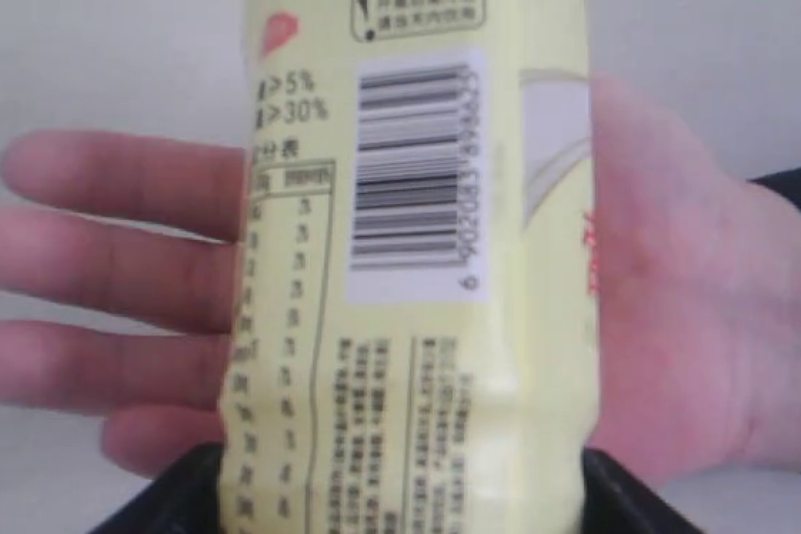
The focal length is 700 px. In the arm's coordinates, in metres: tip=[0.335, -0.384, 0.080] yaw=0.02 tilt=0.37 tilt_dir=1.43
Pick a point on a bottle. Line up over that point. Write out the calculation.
Bottle: at (417, 359)
Spot straight below the gripper: (409, 498)
Gap right in the image ≈ -0.002 m
Gap up in the image ≈ 0.026 m
Image right, in the arm's axes = (cos(yaw), sin(yaw)) = (cos(0.02), sin(0.02)) = (1.000, 0.020)
Image up, in the arm's axes = (-sin(yaw), cos(yaw)) = (-0.020, 1.000)
Move = gap right × image right + gap up × image up = -0.002 × (1.000, 0.020) + 0.026 × (-0.020, 1.000) = (-0.003, 0.026) m
New position = tip + move = (0.335, -0.384) + (-0.003, 0.026) = (0.332, -0.358) m
Distance to move = √((-0.003)² + 0.026²) = 0.026 m
Lined up before moving (within 0.02 m)? 0.026 ≥ 0.02, so no
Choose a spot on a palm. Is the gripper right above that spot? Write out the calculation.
Palm: at (688, 329)
Spot straight below the gripper: (409, 498)
Gap right in the image ≈ 0.057 m
Gap up in the image ≈ 0.028 m
Image right, in the arm's axes = (cos(yaw), sin(yaw)) = (cos(0.02), sin(0.02)) = (1.000, 0.020)
Image up, in the arm's axes = (-sin(yaw), cos(yaw)) = (-0.020, 1.000)
Move = gap right × image right + gap up × image up = 0.057 × (1.000, 0.020) + 0.028 × (-0.020, 1.000) = (0.056, 0.029) m
New position = tip + move = (0.335, -0.384) + (0.056, 0.029) = (0.391, -0.355) m
Distance to move = √(0.056² + 0.029²) = 0.063 m
Lined up (within 0.02 m)? 0.063 ≥ 0.02, so no
